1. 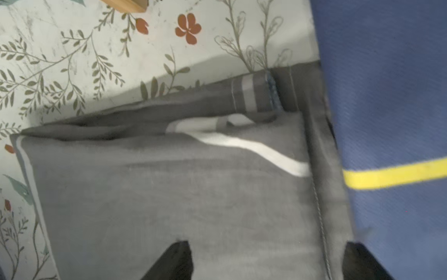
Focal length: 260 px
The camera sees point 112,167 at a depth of 17.8 cm.
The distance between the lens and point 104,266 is 21.3 cm.
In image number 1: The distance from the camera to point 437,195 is 11.4 cm.
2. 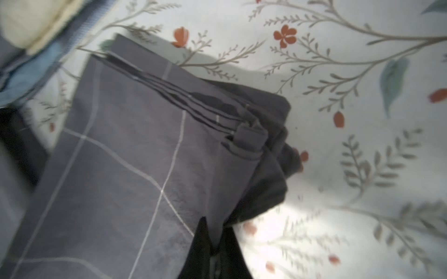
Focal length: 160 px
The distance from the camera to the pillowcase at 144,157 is 11.9 cm.
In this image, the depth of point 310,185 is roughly 10.8 cm.
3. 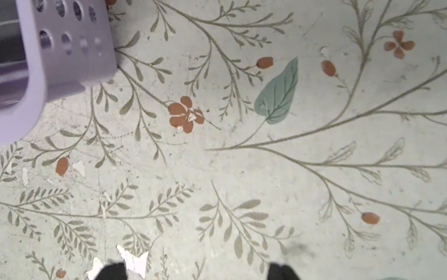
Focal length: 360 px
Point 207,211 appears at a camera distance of 20.3 cm.
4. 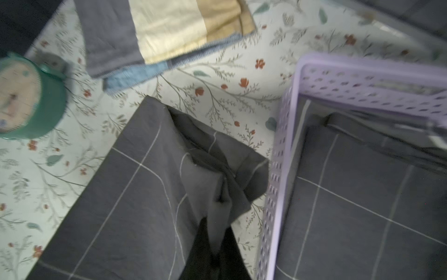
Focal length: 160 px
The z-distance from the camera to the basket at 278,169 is 17.7 cm.
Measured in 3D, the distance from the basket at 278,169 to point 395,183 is 12.2 cm.
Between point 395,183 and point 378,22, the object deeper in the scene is point 378,22.
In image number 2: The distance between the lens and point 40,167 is 16.4 cm.
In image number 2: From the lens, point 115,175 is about 12.5 cm away.
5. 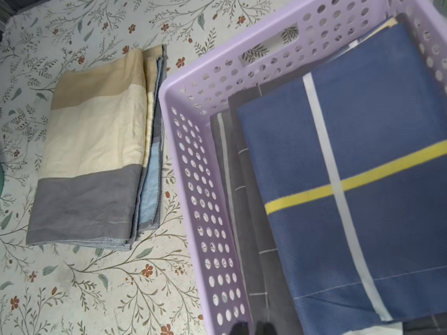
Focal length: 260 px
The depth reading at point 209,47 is 42.0 cm.
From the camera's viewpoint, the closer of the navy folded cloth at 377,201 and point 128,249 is the navy folded cloth at 377,201.
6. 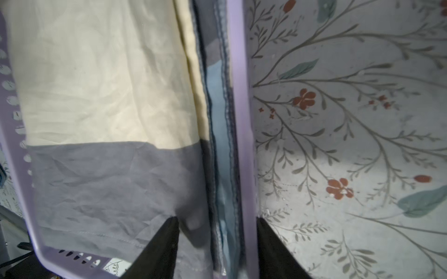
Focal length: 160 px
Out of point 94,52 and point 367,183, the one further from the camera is point 367,183.
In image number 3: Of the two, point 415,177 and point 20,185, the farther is point 20,185.
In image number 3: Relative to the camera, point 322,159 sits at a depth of 18.8 cm.
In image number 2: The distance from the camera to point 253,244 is 12.1 cm.
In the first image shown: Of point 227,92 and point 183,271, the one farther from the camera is point 227,92.
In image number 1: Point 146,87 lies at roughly 18.0 cm from the camera.
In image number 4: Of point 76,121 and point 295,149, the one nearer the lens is point 295,149.
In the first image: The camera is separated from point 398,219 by 12.4 cm.
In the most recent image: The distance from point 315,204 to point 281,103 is 8.9 cm.
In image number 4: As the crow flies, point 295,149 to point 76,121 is 35.2 cm.
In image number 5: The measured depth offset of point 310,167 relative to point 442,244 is 6.1 cm.
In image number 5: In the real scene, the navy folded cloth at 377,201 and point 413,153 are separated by 4.4 cm, point to point.
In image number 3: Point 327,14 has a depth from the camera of 17.4 cm.
